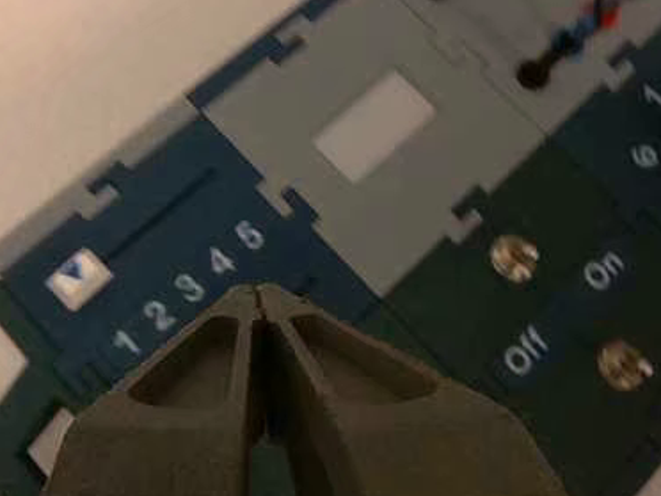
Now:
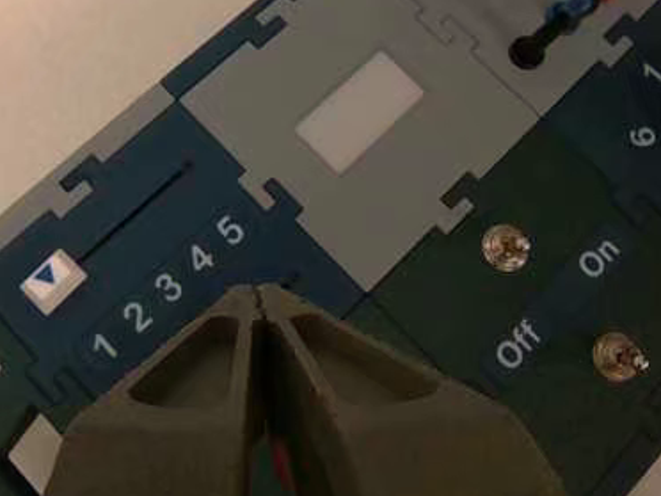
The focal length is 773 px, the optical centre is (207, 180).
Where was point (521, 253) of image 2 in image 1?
[528, 263]
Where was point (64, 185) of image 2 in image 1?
[90, 189]
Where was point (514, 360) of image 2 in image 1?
[522, 365]
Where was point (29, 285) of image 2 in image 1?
[56, 282]
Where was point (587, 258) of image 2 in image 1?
[592, 270]
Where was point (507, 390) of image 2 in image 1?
[512, 393]
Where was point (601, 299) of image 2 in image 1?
[606, 310]
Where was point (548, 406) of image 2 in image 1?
[555, 411]
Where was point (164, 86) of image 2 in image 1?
[187, 97]
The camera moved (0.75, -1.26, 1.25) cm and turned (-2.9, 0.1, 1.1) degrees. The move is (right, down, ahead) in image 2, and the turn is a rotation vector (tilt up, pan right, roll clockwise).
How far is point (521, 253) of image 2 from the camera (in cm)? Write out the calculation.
In image 1: (528, 263)
Lens distortion: small
With the camera's turn undone = (528, 263) rotated by (2.9, -0.1, -1.1) degrees = (526, 217)
Disparity in y = 217 - 253 = -36 px
Pixels from centre = 217 - 180 = 37 px
Depth = (focal length * move down - pixels from centre * move ahead) / disparity = (773 * (-1.26) - 37 * 1.25) / (-36) = (-973.98 - 46.25) / (-36) = -1020.23 / (-36) = 28.3 cm
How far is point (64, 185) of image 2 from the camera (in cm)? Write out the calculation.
In image 1: (90, 189)
Lens distortion: small
With the camera's turn undone = (90, 189) rotated by (2.9, -0.1, -1.1) degrees = (88, 152)
Disparity in y = 152 - 185 = -33 px
Pixels from centre = 152 - 180 = -28 px
Depth = (focal length * move down - pixels from centre * move ahead) / disparity = (773 * (-1.26) - (-28) * 1.25) / (-33) = (-973.98 - (-35)) / (-33) = -938.98 / (-33) = 28.5 cm
